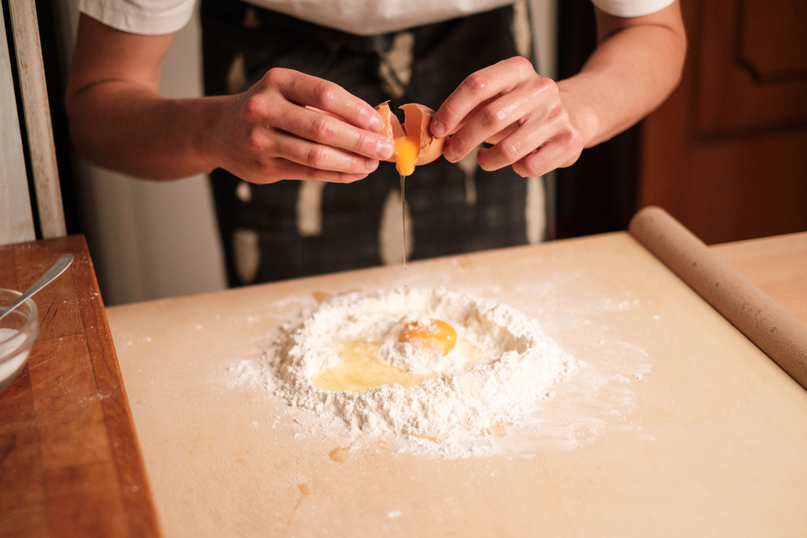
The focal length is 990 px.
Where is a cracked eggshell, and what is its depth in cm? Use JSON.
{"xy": [412, 129], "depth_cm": 78.1}
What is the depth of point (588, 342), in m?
0.830
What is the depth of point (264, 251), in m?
1.117
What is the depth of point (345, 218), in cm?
112.4
